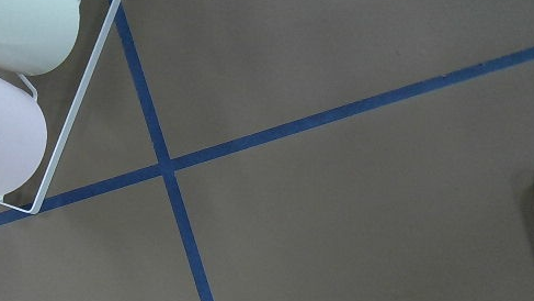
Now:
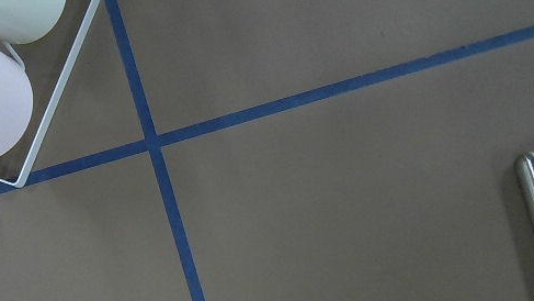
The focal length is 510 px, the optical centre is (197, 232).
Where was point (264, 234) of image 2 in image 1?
[280, 258]
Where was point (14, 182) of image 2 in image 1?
[29, 209]
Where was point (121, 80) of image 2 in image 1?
[133, 105]
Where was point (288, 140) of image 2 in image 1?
[303, 162]
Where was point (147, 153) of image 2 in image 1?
[161, 177]
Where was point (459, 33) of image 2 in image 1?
[477, 50]
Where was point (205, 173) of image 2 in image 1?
[219, 196]
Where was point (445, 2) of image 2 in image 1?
[462, 19]
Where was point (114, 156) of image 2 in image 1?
[128, 181]
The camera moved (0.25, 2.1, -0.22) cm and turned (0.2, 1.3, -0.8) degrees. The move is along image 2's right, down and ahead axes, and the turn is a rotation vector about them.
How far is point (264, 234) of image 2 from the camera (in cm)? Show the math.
In image 1: (280, 258)
Lens distortion: small
Corrected for the turn = (280, 258) rotated by (-0.2, -1.3, 0.8) degrees = (268, 261)
Disparity in y = 261 − 234 = 27 px
Pixels from centre = 261 − 232 = 29 px
Depth = (focal length × move down − pixels from centre × move ahead) / disparity = (510 × 2.1 − 29 × (-0.22)) / 27 = (1071 − (-6.38)) / 27 = 1077.38 / 27 = 39.9 cm
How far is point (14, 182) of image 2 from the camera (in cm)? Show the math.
In image 1: (29, 209)
Lens distortion: small
Corrected for the turn = (29, 209) rotated by (-0.2, -1.3, 0.8) degrees = (16, 208)
Disparity in y = 208 − 182 = 26 px
Pixels from centre = 208 − 232 = -24 px
Depth = (focal length × move down − pixels from centre × move ahead) / disparity = (510 × 2.1 − (-24) × (-0.22)) / 26 = (1071 − 5.28) / 26 = 1065.72 / 26 = 41.0 cm
